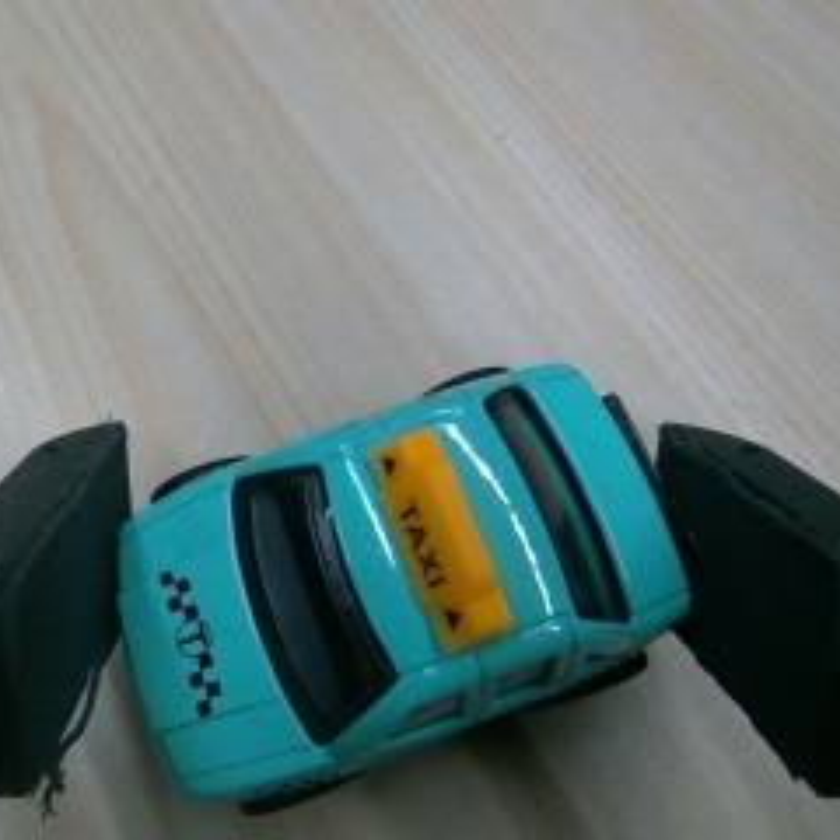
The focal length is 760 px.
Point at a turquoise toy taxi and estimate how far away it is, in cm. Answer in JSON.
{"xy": [393, 579], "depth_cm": 6.7}
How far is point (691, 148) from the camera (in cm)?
14.0
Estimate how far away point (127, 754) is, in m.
0.10
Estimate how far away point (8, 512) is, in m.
0.07
